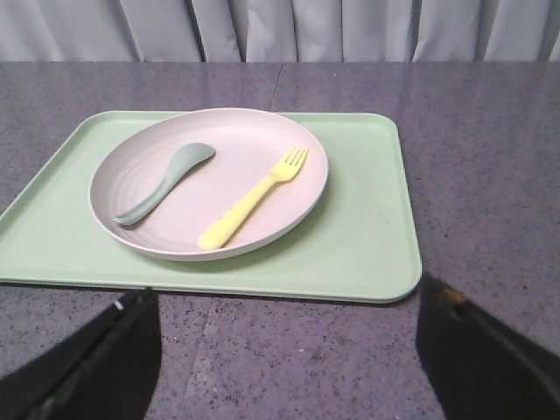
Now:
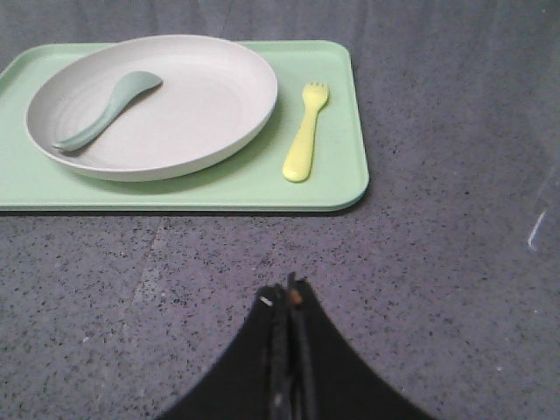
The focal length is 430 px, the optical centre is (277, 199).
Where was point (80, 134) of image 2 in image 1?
[138, 207]
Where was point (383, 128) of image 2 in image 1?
[434, 208]
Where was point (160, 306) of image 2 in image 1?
[212, 403]
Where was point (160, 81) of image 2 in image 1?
[214, 153]
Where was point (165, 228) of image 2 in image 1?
[217, 311]
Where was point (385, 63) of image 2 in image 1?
[433, 136]
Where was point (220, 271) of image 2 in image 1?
[271, 365]
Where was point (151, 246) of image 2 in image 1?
[203, 331]
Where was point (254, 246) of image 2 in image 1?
[304, 337]
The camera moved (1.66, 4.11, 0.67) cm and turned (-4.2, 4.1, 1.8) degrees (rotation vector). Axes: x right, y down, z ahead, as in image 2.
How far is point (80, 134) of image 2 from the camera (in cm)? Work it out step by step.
Same point in image 1: (138, 207)
Lens distortion: small
With the camera's turn undone = (138, 207) rotated by (4.2, -4.1, -1.8) degrees = (103, 180)
Disparity in y = 180 − 134 = 46 px
Pixels from centre = 180 − 199 = -19 px
Depth = (focal length × move down − pixels from centre × move ahead) / disparity = (430 × 4.11 − (-19) × 0.67) / 46 = (1767.3 − (-12.73)) / 46 = 1780.03 / 46 = 38.7 cm
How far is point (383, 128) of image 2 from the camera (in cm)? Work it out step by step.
Same point in image 1: (434, 208)
Lens distortion: small
With the camera's turn undone = (434, 208) rotated by (4.2, -4.1, -1.8) degrees = (400, 172)
Disparity in y = 172 − 128 = 44 px
Pixels from centre = 172 − 199 = -27 px
Depth = (focal length × move down − pixels from centre × move ahead) / disparity = (430 × 4.11 − (-27) × 0.67) / 44 = (1767.3 − (-18.09)) / 44 = 1785.39 / 44 = 40.6 cm
